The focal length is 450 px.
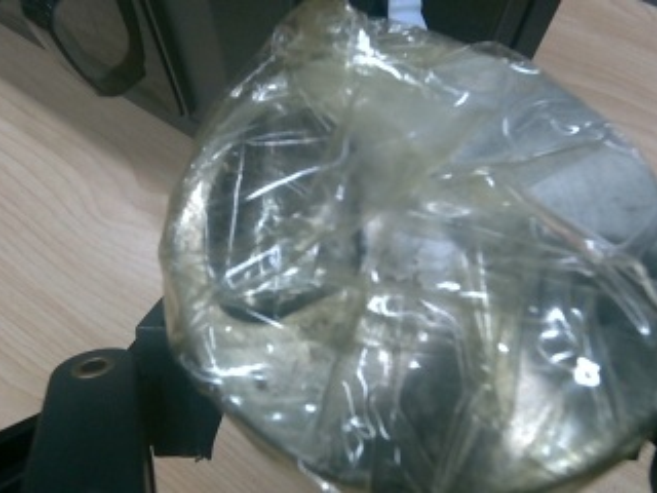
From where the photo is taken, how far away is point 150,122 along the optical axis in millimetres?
260

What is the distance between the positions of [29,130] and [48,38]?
0.340 ft

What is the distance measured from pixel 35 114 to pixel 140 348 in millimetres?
251

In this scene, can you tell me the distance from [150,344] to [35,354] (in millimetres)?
161

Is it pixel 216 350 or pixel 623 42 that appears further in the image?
pixel 623 42

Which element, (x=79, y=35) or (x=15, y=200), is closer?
(x=79, y=35)

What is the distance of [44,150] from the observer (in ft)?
0.818

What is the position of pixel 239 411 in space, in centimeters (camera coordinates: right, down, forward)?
(-1.3, 2.4, 6.4)

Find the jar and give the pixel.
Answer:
[428, 255]

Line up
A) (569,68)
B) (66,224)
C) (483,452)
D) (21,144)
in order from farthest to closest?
(569,68) > (21,144) > (66,224) > (483,452)

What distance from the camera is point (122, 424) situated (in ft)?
0.191

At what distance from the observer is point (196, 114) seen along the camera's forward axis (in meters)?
0.218

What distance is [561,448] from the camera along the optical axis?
2.36 inches

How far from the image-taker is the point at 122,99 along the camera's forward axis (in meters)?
0.268

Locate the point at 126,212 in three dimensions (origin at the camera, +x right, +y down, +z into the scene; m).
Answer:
(-0.104, -0.018, 0.232)

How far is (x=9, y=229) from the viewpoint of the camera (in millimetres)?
226

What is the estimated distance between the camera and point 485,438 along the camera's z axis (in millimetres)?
61

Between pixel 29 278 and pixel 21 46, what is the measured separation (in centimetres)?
17.0
